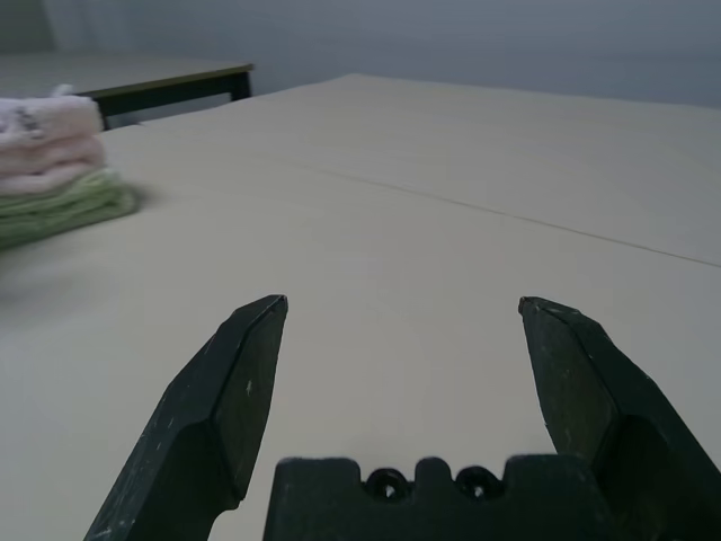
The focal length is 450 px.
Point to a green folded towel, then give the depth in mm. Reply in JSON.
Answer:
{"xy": [62, 203], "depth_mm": 395}

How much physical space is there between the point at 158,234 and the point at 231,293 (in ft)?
0.427

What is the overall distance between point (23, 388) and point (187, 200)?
0.266 meters

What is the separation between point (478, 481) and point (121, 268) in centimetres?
34.3

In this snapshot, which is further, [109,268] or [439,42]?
[439,42]

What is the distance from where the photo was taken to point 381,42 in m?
1.261

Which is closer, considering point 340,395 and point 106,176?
point 340,395

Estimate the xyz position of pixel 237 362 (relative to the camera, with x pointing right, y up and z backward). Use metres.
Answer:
(-0.024, -0.019, -0.092)

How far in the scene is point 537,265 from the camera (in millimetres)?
334

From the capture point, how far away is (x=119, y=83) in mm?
1127

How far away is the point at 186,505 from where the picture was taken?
0.250ft

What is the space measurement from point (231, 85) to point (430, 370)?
1.345 m

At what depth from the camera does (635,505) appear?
0.077 m

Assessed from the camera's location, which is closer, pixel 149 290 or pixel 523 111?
pixel 149 290

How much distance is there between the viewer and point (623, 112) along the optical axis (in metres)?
0.773

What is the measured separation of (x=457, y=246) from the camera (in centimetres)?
36.1

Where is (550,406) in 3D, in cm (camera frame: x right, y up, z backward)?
(4.6, -3.2, -10.5)

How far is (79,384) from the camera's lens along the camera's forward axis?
23.0cm
